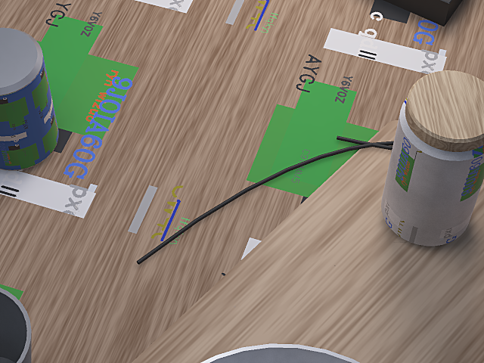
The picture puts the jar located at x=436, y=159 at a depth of 801 mm.
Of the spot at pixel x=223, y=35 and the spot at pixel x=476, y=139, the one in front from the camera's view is the spot at pixel x=476, y=139.
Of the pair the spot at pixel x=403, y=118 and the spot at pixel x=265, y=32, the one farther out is the spot at pixel x=265, y=32.
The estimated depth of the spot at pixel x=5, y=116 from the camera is 878 mm.
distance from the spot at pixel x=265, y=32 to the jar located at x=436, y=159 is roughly 300 mm
